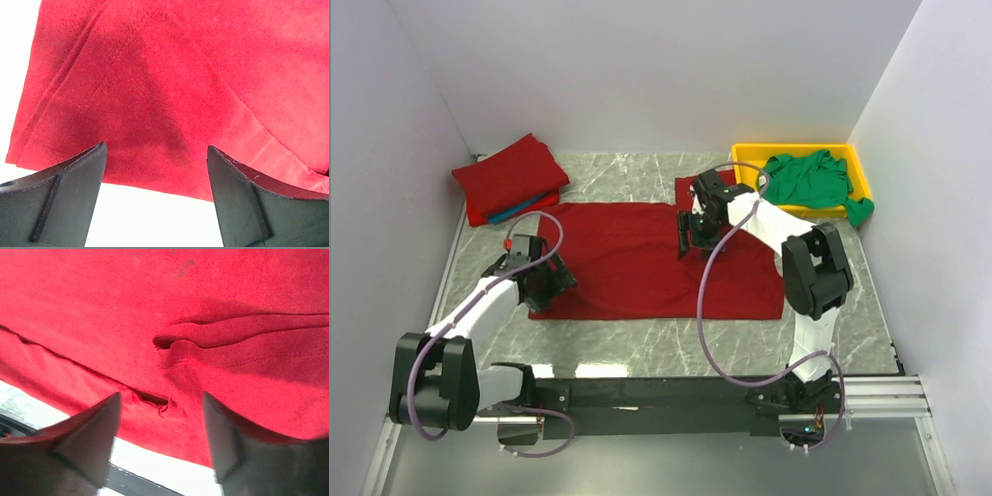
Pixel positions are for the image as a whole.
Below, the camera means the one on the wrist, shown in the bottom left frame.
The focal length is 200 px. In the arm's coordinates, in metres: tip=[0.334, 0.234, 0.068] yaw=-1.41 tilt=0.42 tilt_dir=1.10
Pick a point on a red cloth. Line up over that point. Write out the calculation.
Red cloth: pixel (103, 305)
Spot straight below the gripper: (179, 365)
Gap right in the picture ≈ -0.073 m
Gap up in the picture ≈ 0.045 m
Picture right, in the arm's axes = (cos(yaw), sin(yaw)) = (cos(-1.41), sin(-1.41)) = (0.160, -0.987)
Picture up, in the arm's axes = (-sin(yaw), cos(yaw)) = (0.987, 0.160)
Move = gap right * picture right + gap up * picture up = -0.073 * (0.160, -0.987) + 0.045 * (0.987, 0.160) = (0.033, 0.079) m
Target = tip + move = (0.334, 0.234) + (0.033, 0.079) = (0.367, 0.313) m
Distance to move = sqrt(0.033^2 + 0.079^2) = 0.086 m
Lined up before the move (within 0.02 m)? 0.086 >= 0.02, so no
